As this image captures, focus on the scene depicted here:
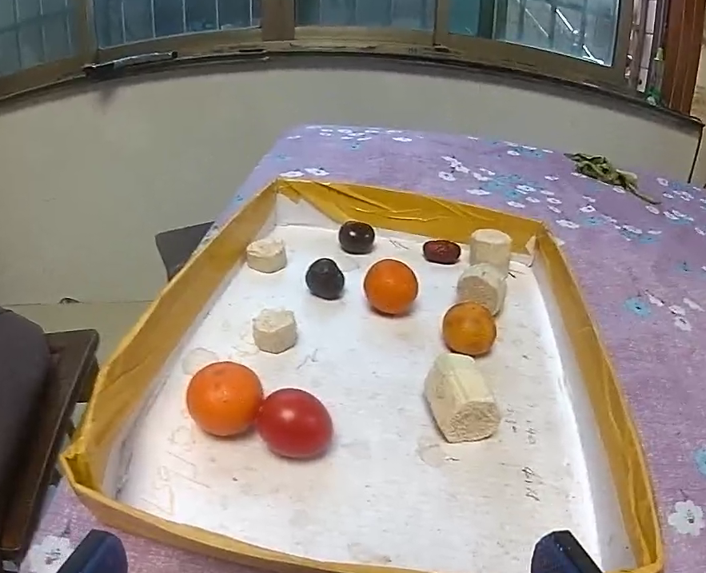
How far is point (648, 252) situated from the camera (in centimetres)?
45.5

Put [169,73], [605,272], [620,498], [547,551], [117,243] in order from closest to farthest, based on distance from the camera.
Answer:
[547,551]
[620,498]
[605,272]
[169,73]
[117,243]

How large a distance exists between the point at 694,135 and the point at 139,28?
6.134ft

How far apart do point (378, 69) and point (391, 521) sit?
133.7 centimetres

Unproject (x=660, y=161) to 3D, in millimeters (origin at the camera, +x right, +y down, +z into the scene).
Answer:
(1012, -472, 1381)

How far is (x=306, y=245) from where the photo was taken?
380 mm

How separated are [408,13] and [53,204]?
1306 mm

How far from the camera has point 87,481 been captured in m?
0.145

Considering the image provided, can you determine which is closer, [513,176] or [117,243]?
[513,176]

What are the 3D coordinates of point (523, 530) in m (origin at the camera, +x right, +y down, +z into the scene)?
(0.073, 0.098, 0.177)

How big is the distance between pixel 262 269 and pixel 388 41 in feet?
4.229

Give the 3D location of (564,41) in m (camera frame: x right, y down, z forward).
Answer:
(0.700, -0.855, 1.400)

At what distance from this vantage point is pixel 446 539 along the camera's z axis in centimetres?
17.2

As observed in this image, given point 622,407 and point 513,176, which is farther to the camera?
point 513,176

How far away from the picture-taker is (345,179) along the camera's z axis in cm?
55.3

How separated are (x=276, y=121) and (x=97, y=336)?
0.880 meters

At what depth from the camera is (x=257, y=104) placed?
134.7 cm

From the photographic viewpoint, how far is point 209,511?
173mm

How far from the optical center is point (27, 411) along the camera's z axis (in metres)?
0.529

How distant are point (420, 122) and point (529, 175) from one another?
0.798 metres

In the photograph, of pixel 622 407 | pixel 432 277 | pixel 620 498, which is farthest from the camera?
pixel 432 277

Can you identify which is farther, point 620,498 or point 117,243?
point 117,243

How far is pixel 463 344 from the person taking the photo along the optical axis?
0.882 ft
